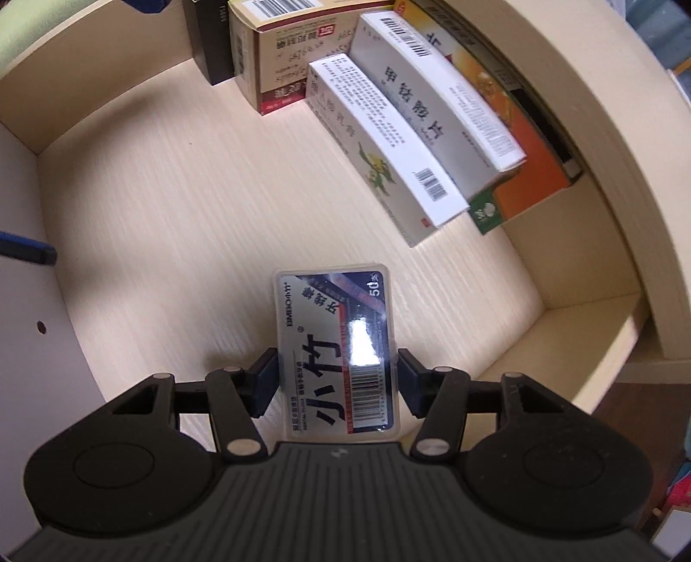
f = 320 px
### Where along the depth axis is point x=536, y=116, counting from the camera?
12.6 centimetres

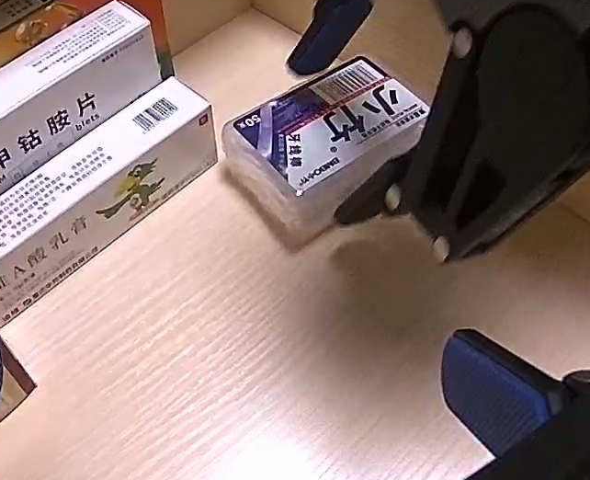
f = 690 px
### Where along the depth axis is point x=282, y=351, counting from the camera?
26.0 centimetres

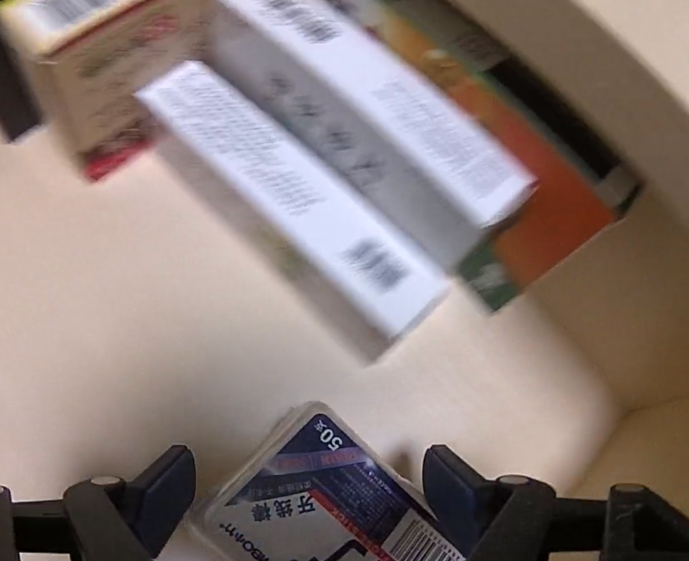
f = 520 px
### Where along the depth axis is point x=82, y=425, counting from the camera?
14.8 centimetres

